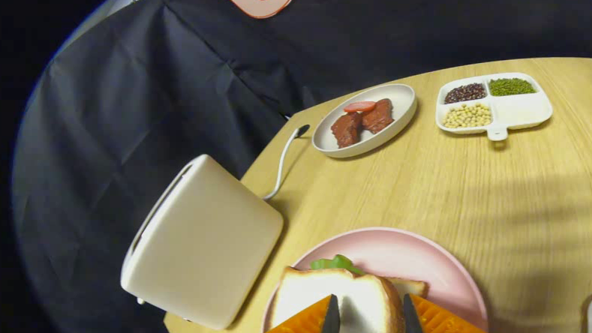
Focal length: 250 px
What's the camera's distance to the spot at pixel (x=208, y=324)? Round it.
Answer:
Roughly 10 inches.
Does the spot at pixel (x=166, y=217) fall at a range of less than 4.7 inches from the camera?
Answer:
Nope.
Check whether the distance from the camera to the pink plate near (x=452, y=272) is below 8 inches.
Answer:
Yep.
